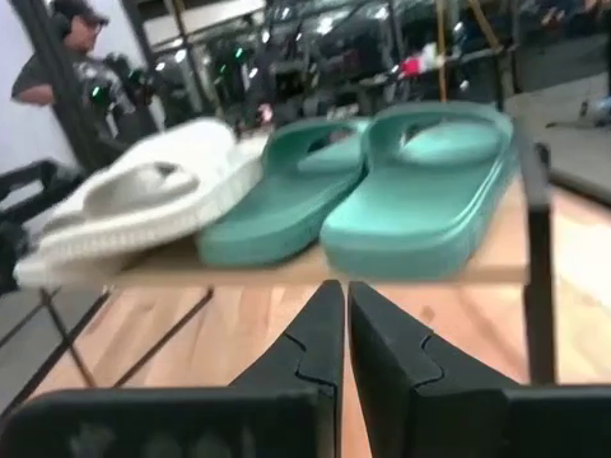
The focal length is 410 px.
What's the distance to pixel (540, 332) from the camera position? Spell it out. Twenty centimetres
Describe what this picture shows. A dark gripper points toward a small rack holding teal and white slide sandals above a light wooden surface, with a person in a cap and headphones and a cluttered room blurred in the background.
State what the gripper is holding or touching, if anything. The gripper's dark fingers are closed together and don't appear to be holding anything.
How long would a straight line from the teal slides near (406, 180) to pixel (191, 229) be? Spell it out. Fourteen centimetres
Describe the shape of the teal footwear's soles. The soles are thick, elongated slabs with rounded ends.
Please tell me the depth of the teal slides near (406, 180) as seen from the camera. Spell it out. Twenty-seven centimetres
